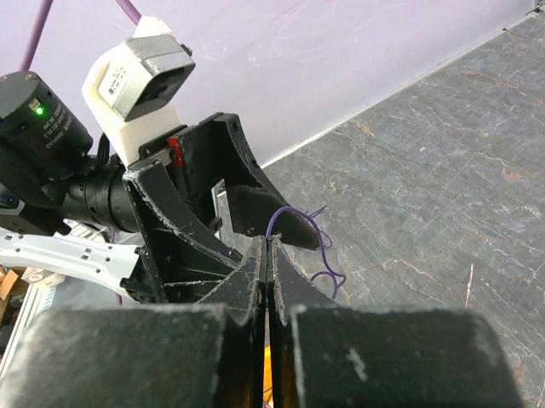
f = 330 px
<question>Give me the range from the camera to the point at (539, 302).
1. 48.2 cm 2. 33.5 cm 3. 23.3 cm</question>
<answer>2</answer>
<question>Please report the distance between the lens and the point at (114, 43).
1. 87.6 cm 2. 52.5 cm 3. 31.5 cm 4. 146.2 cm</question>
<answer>2</answer>
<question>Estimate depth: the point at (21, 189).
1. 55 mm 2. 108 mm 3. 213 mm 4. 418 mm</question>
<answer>3</answer>
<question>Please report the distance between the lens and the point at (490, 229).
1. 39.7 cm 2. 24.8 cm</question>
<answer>1</answer>
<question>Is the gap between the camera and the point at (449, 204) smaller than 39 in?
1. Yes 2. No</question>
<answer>1</answer>
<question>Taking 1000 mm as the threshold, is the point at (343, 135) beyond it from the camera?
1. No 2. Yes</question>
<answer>1</answer>
